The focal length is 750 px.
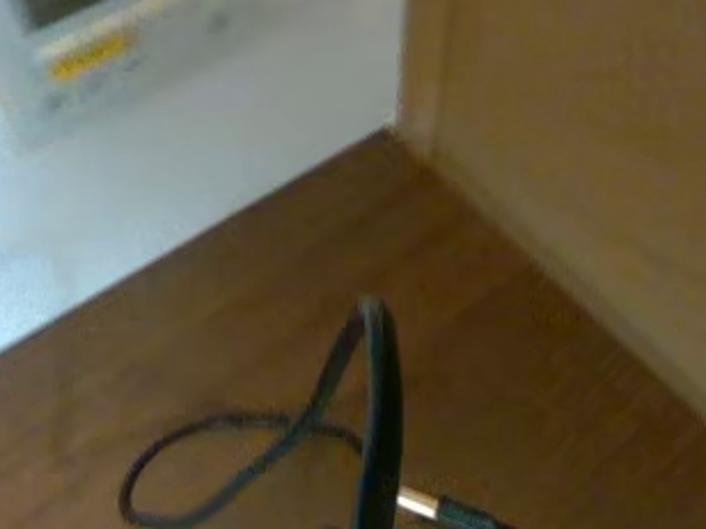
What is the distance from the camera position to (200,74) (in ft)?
1.296

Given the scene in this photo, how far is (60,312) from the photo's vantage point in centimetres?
45.5

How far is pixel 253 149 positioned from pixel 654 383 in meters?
0.283

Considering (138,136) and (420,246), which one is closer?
(138,136)

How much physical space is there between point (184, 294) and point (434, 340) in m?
0.158

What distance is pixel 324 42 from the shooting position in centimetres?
44.2

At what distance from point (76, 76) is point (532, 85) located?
0.236 m

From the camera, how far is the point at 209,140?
43.6 centimetres

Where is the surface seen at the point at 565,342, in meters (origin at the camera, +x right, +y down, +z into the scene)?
(0.131, 0.048, 0.453)

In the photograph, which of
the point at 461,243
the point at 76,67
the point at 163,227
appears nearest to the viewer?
the point at 76,67

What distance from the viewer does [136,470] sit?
0.402 m

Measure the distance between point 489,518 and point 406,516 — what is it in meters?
0.044

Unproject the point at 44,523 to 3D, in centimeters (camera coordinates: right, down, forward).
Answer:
(-16.1, 13.6, 38.6)

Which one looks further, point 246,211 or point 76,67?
point 246,211

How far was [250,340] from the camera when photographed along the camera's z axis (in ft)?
1.479

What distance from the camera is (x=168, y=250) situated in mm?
482

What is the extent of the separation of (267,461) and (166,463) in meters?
0.055

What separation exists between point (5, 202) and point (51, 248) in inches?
1.86

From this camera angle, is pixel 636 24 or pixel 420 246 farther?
pixel 420 246

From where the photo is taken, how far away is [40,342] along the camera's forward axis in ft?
1.465

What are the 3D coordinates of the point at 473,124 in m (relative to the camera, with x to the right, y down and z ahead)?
(0.077, -0.089, 0.475)

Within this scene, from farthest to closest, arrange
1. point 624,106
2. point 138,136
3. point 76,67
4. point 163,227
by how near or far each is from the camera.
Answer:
point 163,227
point 138,136
point 624,106
point 76,67

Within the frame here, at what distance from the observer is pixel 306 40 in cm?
43.0
